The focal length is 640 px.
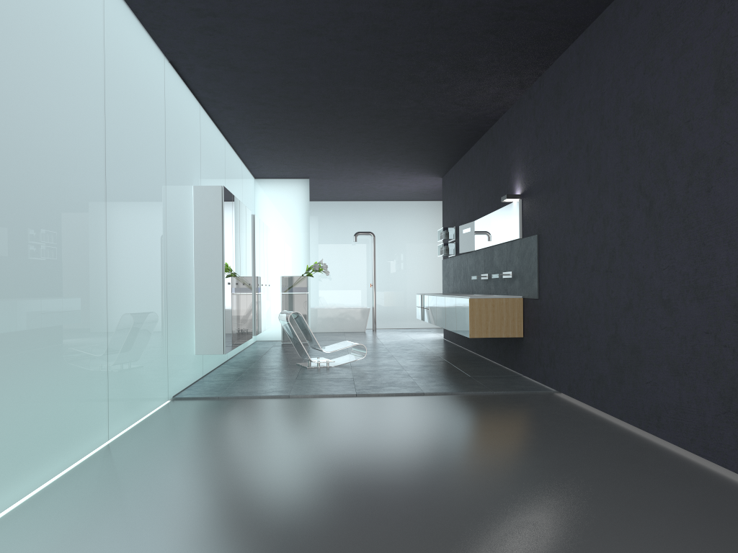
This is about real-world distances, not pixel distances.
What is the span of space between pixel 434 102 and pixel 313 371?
13.8 ft

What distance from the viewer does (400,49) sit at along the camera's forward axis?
6.90m

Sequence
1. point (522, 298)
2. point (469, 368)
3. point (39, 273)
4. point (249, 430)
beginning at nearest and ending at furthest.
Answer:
point (39, 273) → point (249, 430) → point (522, 298) → point (469, 368)

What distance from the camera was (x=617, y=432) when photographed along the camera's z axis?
535 cm

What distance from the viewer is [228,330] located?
8589 mm

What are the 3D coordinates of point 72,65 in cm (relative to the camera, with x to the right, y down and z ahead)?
(-210, -159, 452)

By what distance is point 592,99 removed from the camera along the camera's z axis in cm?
626

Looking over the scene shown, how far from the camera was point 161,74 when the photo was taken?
6853 millimetres

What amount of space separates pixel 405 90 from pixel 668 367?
16.5ft

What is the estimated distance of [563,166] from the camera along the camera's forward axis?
278 inches

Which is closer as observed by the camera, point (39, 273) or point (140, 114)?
point (39, 273)

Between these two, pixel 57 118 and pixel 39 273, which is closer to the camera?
pixel 39 273

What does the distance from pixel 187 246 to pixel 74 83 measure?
3585 millimetres

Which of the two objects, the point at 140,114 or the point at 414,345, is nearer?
the point at 140,114

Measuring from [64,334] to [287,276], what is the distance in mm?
9748

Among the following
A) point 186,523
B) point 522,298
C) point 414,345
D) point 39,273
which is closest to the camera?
point 186,523

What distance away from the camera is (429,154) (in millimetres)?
12356

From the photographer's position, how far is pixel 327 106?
9.02m

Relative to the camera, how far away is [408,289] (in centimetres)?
1887

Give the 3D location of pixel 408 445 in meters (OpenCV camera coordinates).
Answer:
(0.31, 1.21, 4.98)

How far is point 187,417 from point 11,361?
2668 millimetres

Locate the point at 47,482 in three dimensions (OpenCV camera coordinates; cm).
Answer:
(-207, 123, 411)

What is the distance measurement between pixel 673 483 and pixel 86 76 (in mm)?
4953
